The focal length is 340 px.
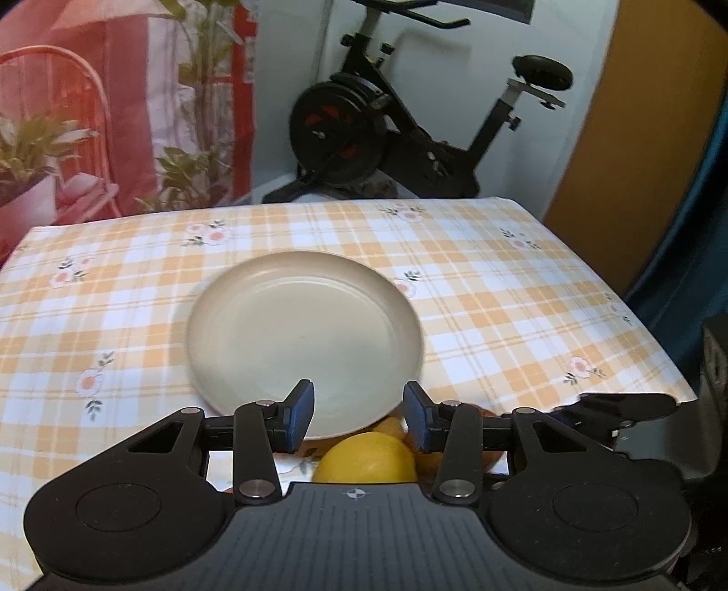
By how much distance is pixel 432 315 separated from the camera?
1.098ft

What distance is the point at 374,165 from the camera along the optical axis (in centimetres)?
127.0

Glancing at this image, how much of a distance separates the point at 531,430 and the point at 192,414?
0.097m

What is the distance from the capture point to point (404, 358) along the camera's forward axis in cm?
27.1

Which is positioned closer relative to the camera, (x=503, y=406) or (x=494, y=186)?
(x=503, y=406)

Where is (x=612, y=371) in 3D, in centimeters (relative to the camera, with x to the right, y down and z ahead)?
(29.7, 7.3, 30.8)

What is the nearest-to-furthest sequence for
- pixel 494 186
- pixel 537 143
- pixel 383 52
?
pixel 383 52
pixel 537 143
pixel 494 186

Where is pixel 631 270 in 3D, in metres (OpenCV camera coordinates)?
(0.728, -0.101, 0.677)

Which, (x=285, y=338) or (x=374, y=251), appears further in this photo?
(x=374, y=251)

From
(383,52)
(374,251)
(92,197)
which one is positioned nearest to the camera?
(374,251)

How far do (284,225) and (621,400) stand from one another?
40.2 cm

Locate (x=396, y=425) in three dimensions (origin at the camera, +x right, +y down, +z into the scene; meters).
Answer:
(0.027, 0.079, 0.219)

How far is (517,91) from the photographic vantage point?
833mm

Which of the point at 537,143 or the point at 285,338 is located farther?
the point at 537,143

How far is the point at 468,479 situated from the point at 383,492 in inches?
0.72

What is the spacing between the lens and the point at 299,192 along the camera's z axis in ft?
4.724

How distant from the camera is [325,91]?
115.2 cm

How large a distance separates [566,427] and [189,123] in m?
0.888

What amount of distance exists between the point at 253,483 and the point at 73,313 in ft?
1.124

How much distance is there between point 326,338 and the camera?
29.2cm

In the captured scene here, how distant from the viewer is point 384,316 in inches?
12.34

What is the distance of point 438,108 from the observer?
123.1cm

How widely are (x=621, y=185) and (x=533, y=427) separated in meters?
0.842
